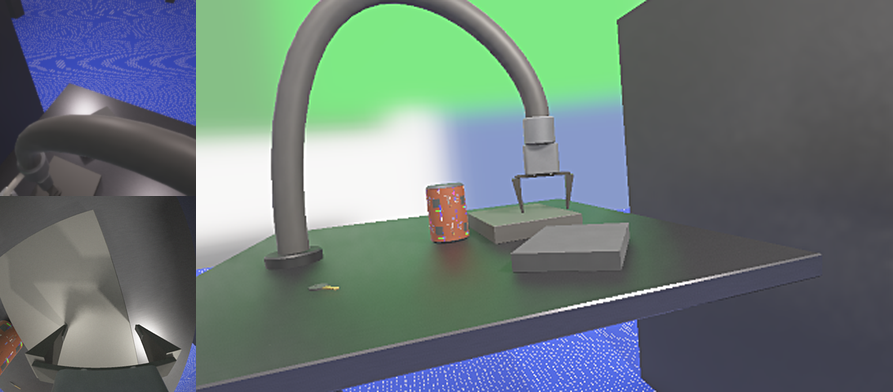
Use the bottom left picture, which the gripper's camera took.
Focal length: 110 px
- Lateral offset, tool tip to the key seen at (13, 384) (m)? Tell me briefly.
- For the key seen at (13, 384): 0.317 m to the left.
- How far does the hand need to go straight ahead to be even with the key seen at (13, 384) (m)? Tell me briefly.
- Around 0.026 m forward.
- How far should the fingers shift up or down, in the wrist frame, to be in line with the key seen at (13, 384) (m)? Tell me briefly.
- Around 0.310 m down, I think.
